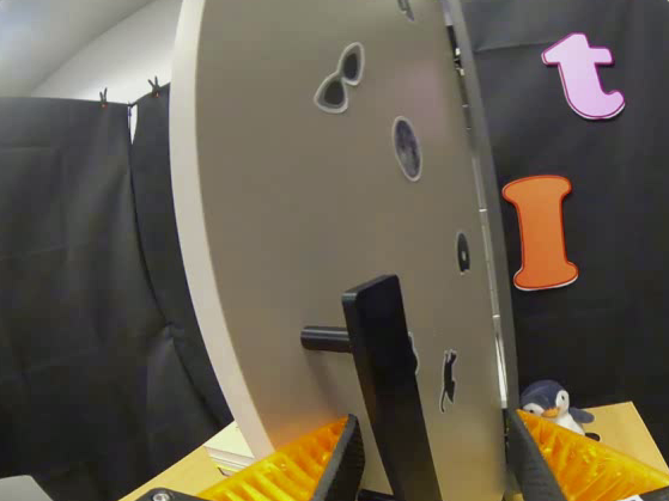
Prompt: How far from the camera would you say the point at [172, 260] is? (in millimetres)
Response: It's roughly 1197 millimetres from the lens.

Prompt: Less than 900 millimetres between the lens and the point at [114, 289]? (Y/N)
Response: N

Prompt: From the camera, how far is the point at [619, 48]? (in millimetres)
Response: Looks like 621 millimetres.

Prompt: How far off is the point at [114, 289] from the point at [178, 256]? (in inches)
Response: Around 10.6 inches, point to point.

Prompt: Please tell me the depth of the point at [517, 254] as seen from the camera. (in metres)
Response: Maybe 0.794 metres.

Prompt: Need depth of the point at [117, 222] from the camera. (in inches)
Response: About 47.8 inches.

